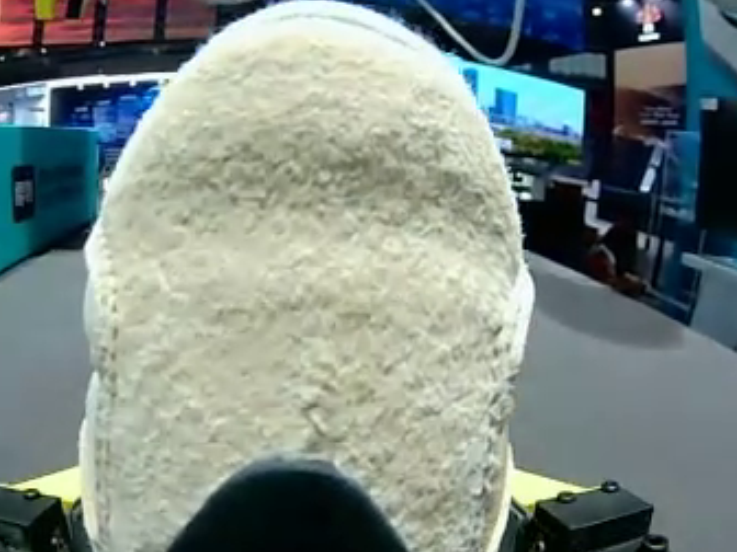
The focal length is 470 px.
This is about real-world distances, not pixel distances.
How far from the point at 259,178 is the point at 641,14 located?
4.39m

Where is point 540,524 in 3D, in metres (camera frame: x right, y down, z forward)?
(0.036, 0.049, 0.079)

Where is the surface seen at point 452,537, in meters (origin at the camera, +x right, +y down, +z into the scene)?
(0.014, 0.039, 0.061)

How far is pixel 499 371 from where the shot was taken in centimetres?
6.8

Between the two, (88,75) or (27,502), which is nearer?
(27,502)

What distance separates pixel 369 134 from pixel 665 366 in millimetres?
287

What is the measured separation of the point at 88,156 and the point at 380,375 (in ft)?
2.16

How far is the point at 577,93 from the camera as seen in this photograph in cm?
259.4

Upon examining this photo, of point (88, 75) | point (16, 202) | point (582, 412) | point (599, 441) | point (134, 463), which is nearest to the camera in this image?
point (134, 463)

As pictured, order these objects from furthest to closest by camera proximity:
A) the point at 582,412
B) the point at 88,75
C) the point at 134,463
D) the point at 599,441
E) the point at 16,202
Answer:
1. the point at 88,75
2. the point at 16,202
3. the point at 582,412
4. the point at 599,441
5. the point at 134,463

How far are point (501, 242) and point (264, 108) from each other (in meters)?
0.04

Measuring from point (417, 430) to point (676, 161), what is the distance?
109.23 inches

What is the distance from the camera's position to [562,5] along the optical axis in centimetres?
257.8

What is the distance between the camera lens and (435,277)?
6.6 centimetres

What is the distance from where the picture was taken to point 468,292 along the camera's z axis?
0.222 feet

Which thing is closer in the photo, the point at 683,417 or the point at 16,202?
the point at 683,417

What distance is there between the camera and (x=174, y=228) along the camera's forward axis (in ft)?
0.20

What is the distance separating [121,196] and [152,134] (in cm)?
1.1

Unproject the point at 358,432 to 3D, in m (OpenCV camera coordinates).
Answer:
(-0.001, 0.021, 0.059)

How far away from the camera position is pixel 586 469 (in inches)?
6.16

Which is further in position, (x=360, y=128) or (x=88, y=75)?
(x=88, y=75)

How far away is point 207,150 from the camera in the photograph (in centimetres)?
6.2

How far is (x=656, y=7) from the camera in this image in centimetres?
281.5
